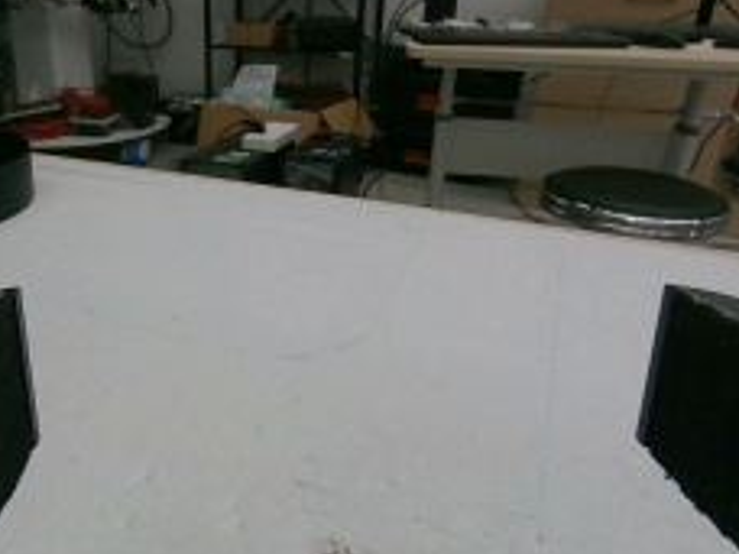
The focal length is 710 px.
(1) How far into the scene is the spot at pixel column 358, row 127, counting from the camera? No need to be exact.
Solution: It's 2826 mm away.
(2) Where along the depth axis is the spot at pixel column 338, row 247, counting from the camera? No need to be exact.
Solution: 373 mm.
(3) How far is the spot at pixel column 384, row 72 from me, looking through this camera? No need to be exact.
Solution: Roughly 2865 mm from the viewpoint.
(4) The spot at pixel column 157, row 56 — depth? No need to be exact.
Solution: Depth: 3299 mm.
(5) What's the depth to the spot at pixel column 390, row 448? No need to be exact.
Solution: The spot at pixel column 390, row 448 sits about 220 mm away.
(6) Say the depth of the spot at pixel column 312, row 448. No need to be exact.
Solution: Depth: 215 mm.
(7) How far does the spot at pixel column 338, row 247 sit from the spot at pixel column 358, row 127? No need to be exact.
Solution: Around 2519 mm, point to point.
